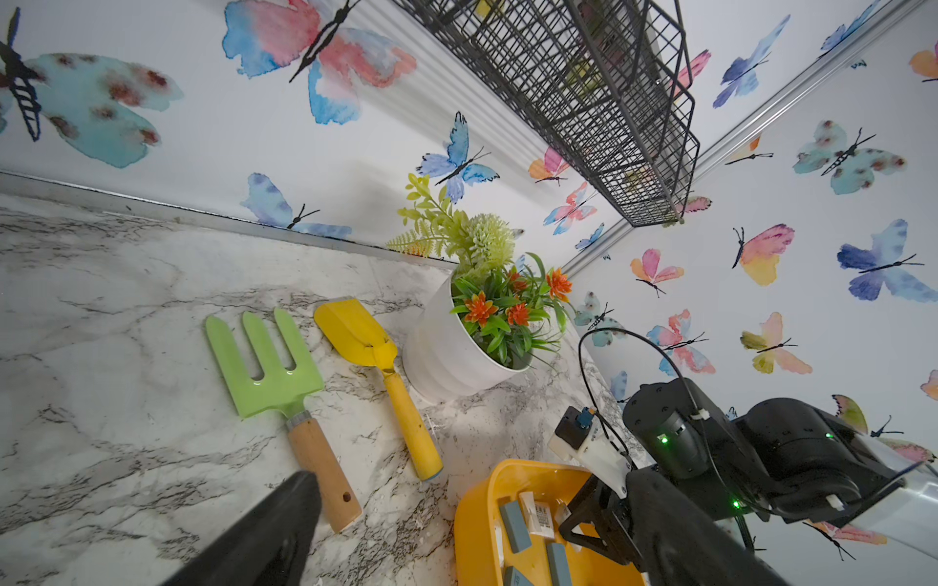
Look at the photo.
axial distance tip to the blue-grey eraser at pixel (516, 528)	15.5 cm
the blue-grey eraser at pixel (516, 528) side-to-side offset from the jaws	Right by 4.7 cm
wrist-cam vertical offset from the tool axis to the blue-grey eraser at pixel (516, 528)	Down by 28.9 cm
